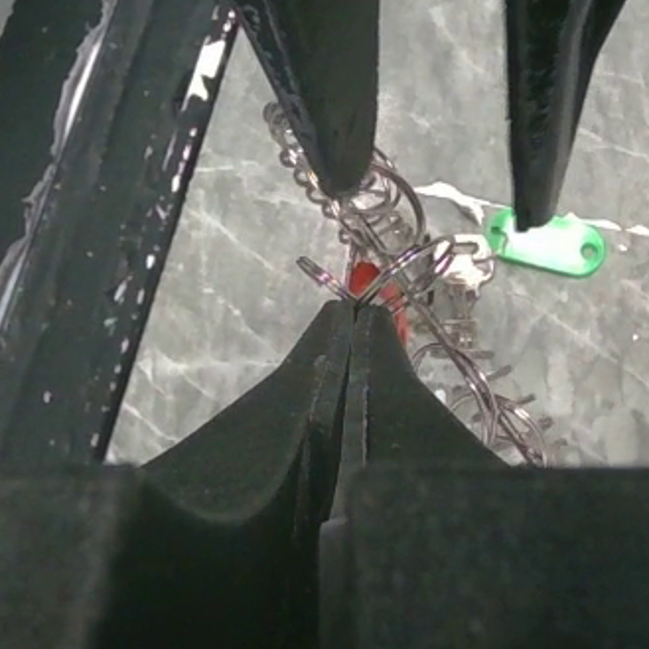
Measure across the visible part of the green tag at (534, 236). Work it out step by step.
Physical size ≈ 4.9 cm
Edge pixels: (487, 225), (604, 254)
Apparent size = √((604 - 487)² + (254 - 225)²) = 121 px
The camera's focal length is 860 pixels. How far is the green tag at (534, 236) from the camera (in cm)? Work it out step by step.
Distance from the camera = focal length · physical size / apparent size = 860 · 4.9 / 121 = 34.8 cm
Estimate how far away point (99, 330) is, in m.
0.378
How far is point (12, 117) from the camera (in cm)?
41.2
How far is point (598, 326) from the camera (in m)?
0.343
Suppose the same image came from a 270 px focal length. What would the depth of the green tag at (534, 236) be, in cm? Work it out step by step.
Distance from the camera = focal length · physical size / apparent size = 270 · 4.9 / 121 = 10.9 cm
